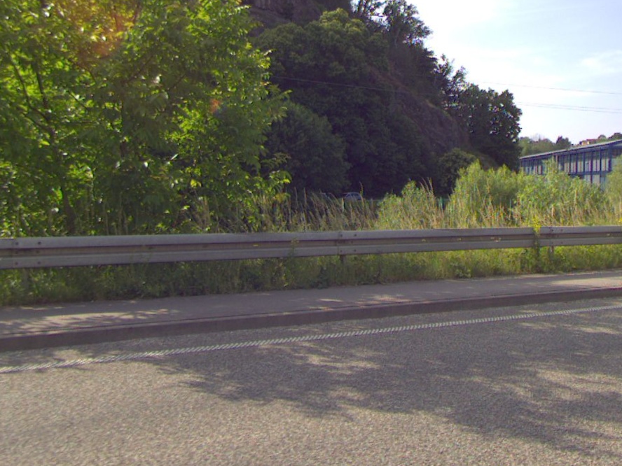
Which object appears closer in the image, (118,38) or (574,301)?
(574,301)

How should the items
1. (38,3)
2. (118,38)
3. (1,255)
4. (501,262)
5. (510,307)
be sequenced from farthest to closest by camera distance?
(501,262)
(118,38)
(38,3)
(510,307)
(1,255)

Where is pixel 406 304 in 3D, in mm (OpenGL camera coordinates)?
(1041, -738, -7607)

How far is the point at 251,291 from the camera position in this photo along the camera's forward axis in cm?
784

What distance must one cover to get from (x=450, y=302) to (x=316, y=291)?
152cm

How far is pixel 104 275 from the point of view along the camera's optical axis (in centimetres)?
781

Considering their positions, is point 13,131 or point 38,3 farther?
point 38,3

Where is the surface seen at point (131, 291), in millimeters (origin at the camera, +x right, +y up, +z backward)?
(-1976, -614, -7690)

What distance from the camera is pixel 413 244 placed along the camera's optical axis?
10149mm

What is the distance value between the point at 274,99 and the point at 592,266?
5.50m

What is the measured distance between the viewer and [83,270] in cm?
772

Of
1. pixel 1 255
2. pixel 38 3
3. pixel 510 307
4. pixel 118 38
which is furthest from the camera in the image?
pixel 118 38

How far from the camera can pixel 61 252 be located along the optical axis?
295 inches

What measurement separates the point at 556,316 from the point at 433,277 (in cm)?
216

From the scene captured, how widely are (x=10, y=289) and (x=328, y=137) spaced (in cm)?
7173

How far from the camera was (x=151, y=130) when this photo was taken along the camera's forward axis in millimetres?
7631

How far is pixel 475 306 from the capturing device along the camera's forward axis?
757 cm

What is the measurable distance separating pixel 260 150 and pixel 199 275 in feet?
8.18

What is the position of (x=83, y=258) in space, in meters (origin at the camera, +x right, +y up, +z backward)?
(-2.53, -0.27, -7.75)

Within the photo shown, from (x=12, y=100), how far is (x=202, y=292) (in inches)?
141

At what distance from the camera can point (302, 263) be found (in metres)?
9.05

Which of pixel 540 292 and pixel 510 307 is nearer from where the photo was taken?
pixel 510 307

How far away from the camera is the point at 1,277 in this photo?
289 inches
